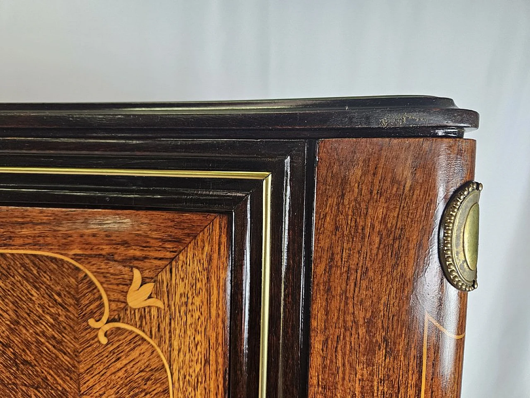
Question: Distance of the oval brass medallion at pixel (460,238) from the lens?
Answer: 44.3 centimetres.

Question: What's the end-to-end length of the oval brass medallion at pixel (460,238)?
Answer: 7.2 centimetres.

